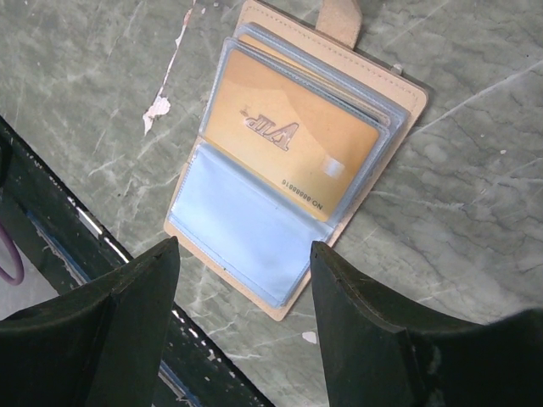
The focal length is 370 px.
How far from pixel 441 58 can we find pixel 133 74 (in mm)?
186

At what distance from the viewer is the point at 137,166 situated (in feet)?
0.870

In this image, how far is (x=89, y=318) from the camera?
7.1 cm

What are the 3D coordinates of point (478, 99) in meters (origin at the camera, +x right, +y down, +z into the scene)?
(0.085, -0.043, 0.154)

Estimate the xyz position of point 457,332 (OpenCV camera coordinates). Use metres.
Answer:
(0.021, 0.015, 0.042)

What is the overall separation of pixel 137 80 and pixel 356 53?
0.487ft

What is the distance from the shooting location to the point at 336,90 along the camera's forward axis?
16.8cm

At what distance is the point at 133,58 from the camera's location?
237 mm

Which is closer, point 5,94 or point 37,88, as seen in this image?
point 37,88

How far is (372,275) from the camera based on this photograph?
0.200 m

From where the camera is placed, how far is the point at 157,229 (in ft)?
0.898

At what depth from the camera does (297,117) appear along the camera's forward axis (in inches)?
7.02

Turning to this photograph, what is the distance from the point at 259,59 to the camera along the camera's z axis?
180 millimetres

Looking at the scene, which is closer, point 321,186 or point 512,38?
point 512,38

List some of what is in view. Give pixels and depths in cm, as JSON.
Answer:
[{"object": "holder", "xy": [390, 127], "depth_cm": 16.2}, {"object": "gold card", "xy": [289, 140], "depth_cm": 18.4}]

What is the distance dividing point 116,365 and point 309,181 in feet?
0.413

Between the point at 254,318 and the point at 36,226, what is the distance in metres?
0.250

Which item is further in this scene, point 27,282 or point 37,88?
point 27,282
